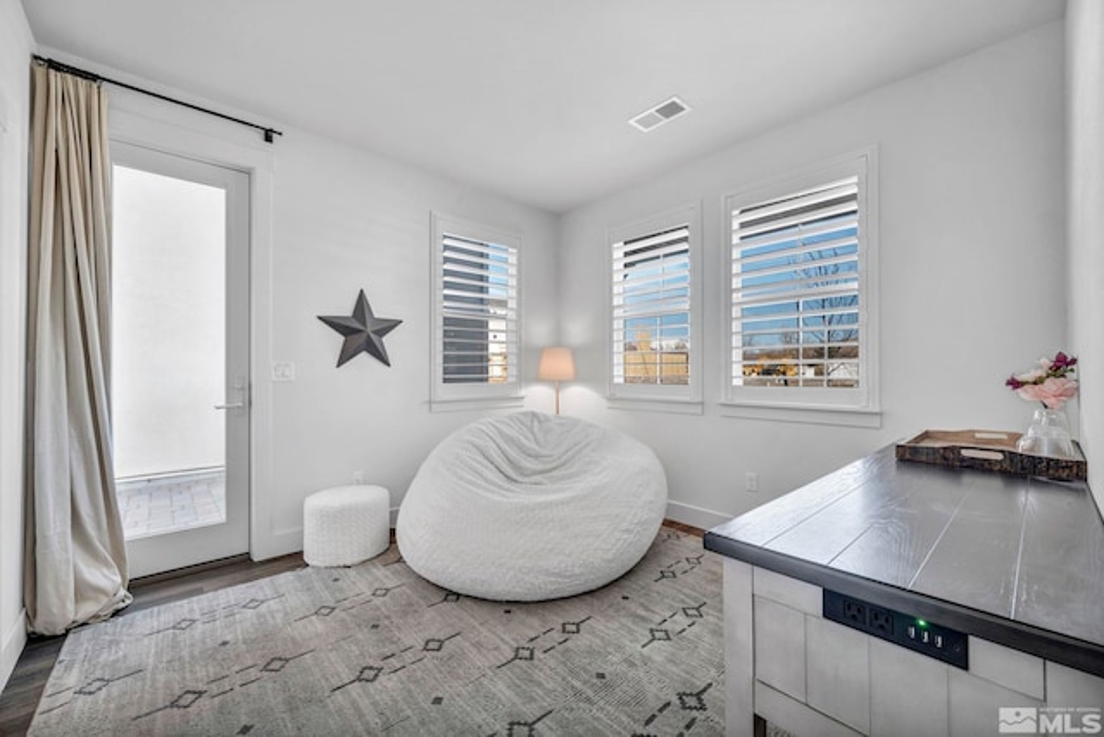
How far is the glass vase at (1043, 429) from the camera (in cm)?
156.4
